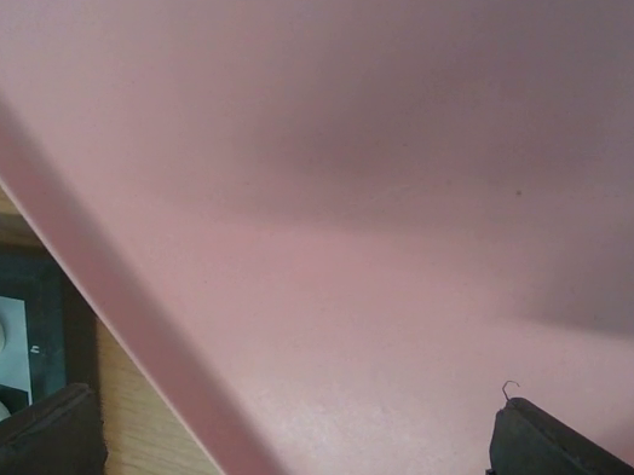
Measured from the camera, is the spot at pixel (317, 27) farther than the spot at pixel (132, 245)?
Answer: Nope.
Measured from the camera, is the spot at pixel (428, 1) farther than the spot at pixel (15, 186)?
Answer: Nope.
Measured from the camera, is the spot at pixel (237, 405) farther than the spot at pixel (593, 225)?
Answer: Yep.
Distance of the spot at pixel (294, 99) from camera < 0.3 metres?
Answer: Yep.
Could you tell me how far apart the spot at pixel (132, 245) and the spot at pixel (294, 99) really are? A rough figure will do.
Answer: 0.07 metres.
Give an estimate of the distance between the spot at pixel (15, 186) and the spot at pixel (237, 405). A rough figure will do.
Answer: 0.10 metres.
